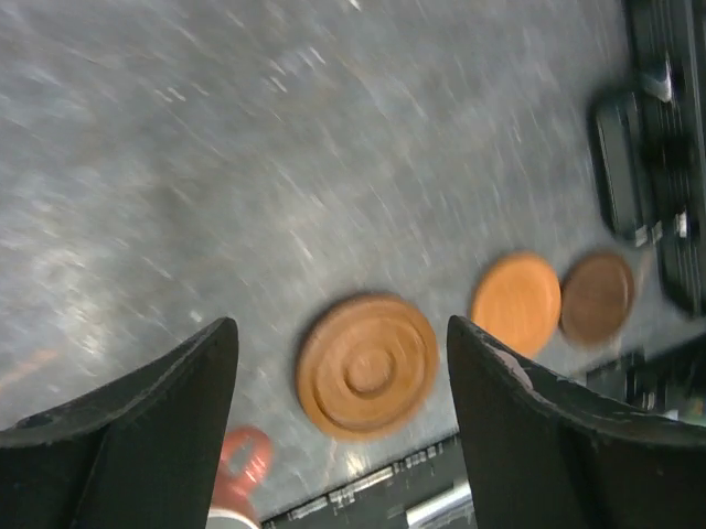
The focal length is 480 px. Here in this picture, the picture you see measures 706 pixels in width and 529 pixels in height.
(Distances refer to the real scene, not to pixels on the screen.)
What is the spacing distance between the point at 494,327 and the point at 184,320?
0.778ft

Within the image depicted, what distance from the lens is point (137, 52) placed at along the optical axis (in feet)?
0.848

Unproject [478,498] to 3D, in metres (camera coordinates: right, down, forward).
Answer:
(0.030, 0.055, 0.112)

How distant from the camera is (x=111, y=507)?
0.068m

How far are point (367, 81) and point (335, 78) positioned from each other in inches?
0.88

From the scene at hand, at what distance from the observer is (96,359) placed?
0.278 metres

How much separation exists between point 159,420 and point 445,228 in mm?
296

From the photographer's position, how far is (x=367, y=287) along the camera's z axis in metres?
0.340

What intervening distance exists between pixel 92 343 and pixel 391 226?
0.204 m

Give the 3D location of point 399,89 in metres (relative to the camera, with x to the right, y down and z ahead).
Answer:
(0.032, -0.118, 0.323)

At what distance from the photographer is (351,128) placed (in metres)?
0.314

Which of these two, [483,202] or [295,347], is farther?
[483,202]

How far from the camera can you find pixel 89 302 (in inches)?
10.67

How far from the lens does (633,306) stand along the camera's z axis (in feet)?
1.488

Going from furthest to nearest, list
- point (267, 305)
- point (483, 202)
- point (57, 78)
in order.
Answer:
point (483, 202), point (267, 305), point (57, 78)

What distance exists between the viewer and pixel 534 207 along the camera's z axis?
38.7cm

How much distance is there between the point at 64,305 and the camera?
10.48 inches

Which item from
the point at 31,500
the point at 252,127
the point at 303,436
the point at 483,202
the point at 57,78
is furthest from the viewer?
the point at 483,202

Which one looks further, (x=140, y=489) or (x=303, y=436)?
(x=303, y=436)

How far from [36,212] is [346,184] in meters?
0.181

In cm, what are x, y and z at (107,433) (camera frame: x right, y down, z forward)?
(-3.5, 2.4, 6.7)

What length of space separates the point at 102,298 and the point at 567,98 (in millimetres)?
367

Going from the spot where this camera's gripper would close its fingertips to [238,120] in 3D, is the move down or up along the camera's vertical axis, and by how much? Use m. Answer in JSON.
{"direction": "up", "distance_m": 0.106}

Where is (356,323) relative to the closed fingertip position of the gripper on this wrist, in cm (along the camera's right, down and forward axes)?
(0.7, 2.2, 18.1)

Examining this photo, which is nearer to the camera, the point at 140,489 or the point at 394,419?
the point at 140,489

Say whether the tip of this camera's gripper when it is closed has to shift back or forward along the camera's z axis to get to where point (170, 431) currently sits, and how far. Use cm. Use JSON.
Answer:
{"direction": "back", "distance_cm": 6.0}

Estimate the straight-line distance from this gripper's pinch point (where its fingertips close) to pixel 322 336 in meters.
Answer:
0.176
